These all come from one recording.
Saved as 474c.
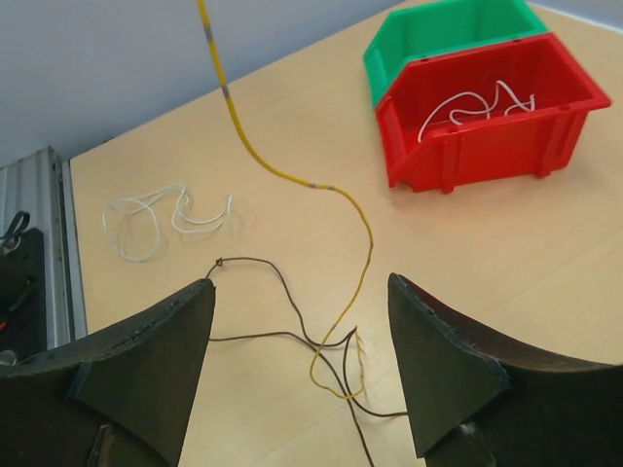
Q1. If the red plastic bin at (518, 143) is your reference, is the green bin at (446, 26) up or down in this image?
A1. up

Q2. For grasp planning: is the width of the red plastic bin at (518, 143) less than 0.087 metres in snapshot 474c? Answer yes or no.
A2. no

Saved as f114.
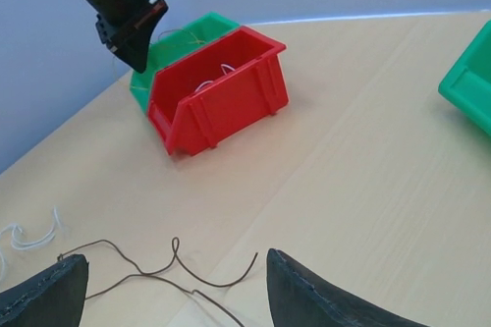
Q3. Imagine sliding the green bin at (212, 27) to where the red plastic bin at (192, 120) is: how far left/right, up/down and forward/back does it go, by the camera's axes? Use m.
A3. left: 0.033 metres; down: 0.188 metres; back: 0.159 metres

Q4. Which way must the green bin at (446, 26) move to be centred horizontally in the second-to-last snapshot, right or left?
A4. left

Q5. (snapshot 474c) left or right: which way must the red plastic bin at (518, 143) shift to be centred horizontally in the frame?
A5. left

